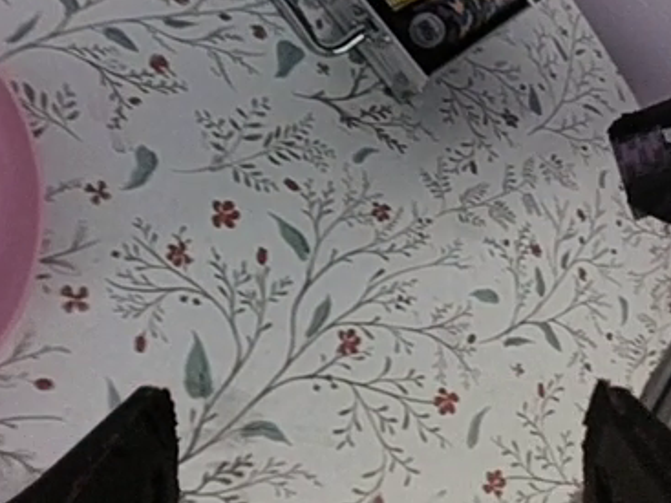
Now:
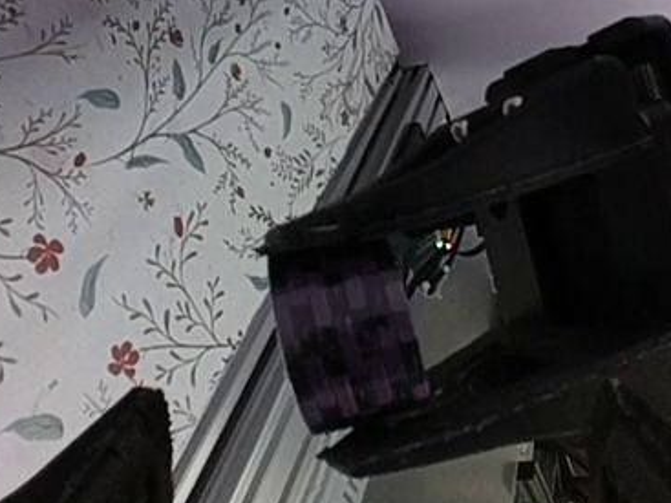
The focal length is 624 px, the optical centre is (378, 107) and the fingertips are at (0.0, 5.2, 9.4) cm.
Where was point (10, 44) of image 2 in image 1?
[421, 258]
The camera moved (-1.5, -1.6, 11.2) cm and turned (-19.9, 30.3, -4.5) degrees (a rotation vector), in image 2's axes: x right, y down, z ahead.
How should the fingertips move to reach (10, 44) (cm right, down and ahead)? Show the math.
Same point in image 1: (421, 258)
Lens distortion: too large to triangulate
Depth ~ 23.7 cm
Right of the camera ~ -15.9 cm
Down from the camera ~ -2.7 cm
From the fingertips = (right, down, depth) - fingertips = (-15.9, -2.7, 23.7) - (0.0, 5.2, 9.4) = (-15.9, -7.9, 14.3) cm
Would closing now pinch that exact spot? no
